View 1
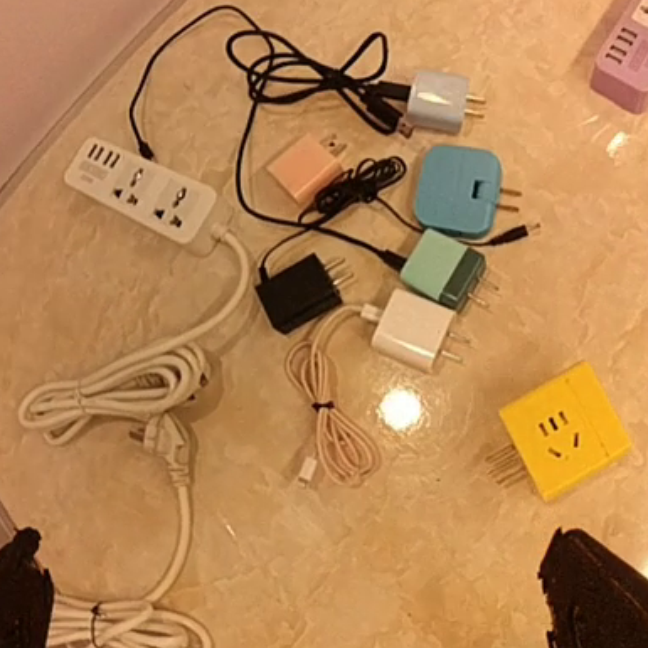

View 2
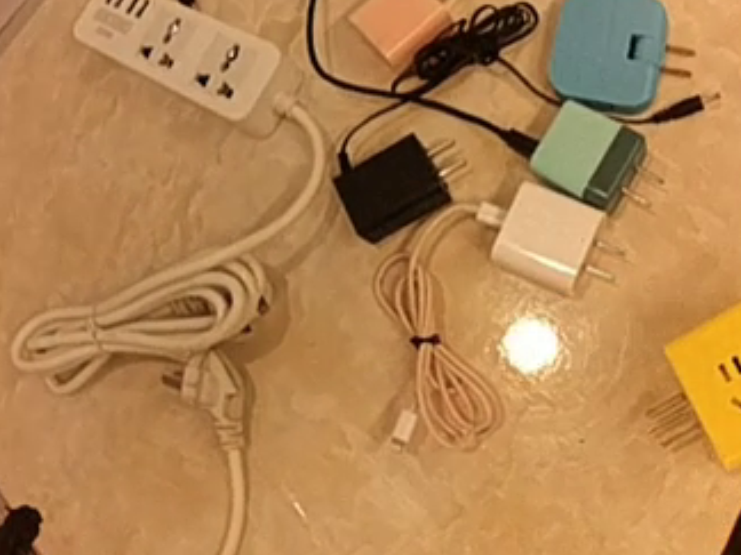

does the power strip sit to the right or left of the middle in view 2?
Left.
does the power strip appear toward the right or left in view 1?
Left.
